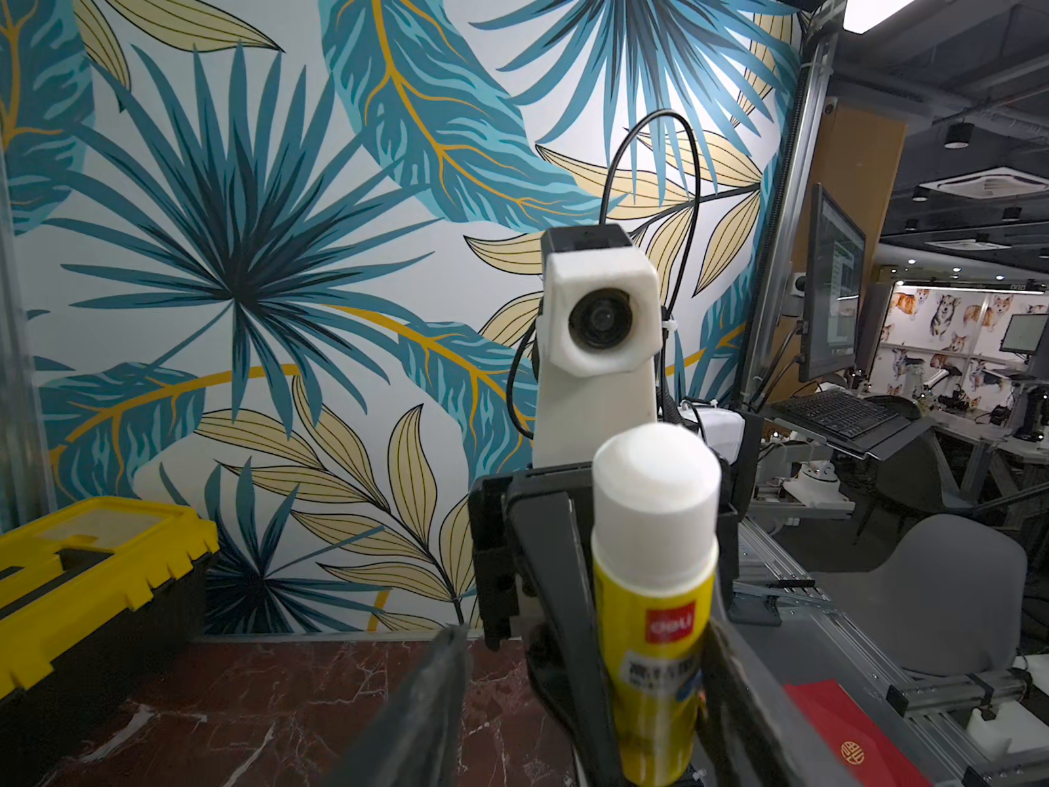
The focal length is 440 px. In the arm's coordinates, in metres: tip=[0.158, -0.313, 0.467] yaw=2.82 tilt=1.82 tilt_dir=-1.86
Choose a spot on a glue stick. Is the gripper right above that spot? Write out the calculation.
Glue stick: at (655, 468)
Where the gripper would land: (582, 641)
Offset right in the image ≈ 0.009 m
Offset up in the image ≈ -0.007 m (as if seen from straight overhead; perspective puts the point's pixel above the landing spot)
Image right, in the arm's axes = (cos(yaw), sin(yaw)) = (cos(2.82), sin(2.82)) = (-0.949, 0.316)
Image up, in the arm's axes = (-sin(yaw), cos(yaw)) = (-0.316, -0.949)
Move = offset right * image right + offset up * image up = 0.009 * (-0.949, 0.316) + (-0.007) * (-0.316, -0.949) = (-0.006, 0.009) m
Target = tip + move = (0.158, -0.313) + (-0.006, 0.009) = (0.152, -0.304) m
Distance to move = sqrt((-0.006)^2 + 0.009^2) = 0.011 m
Lined up (within 0.02 m)? 0.011 < 0.02, so yes
